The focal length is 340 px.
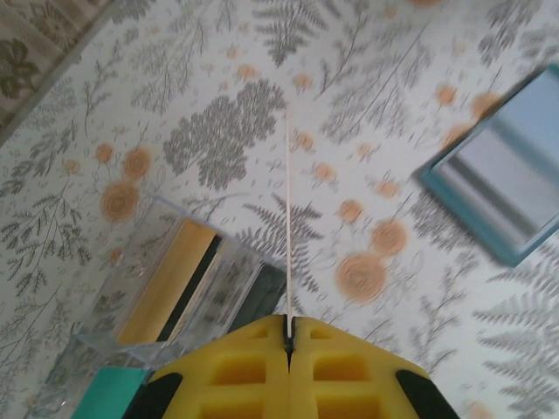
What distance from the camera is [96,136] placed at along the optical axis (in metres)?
0.35

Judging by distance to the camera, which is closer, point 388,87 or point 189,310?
point 189,310

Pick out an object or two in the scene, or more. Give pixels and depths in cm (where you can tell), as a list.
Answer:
- clear tray (113, 314)
- thin card (289, 253)
- tan-orange card (166, 284): 22.0 cm
- teal-green card (108, 392): 21.3 cm

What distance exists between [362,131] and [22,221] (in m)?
0.35

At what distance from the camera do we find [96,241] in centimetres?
32.6

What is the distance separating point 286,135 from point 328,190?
0.07 metres

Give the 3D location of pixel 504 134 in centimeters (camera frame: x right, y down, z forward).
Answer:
(18.7, -6.3, 28.4)

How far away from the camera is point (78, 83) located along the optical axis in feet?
1.21

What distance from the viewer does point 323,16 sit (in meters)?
0.34

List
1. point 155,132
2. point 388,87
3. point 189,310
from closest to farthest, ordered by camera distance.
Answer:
point 189,310 → point 388,87 → point 155,132

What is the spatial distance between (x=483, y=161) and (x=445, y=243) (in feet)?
0.25

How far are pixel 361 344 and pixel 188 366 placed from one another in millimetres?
37

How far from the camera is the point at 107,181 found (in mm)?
338

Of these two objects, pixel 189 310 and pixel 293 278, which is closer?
pixel 189 310

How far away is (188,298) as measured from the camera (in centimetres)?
24.5

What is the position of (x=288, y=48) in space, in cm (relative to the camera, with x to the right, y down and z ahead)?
(0.6, -16.2, 34.0)

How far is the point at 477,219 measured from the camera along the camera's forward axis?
276 millimetres

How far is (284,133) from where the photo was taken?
12.68 inches
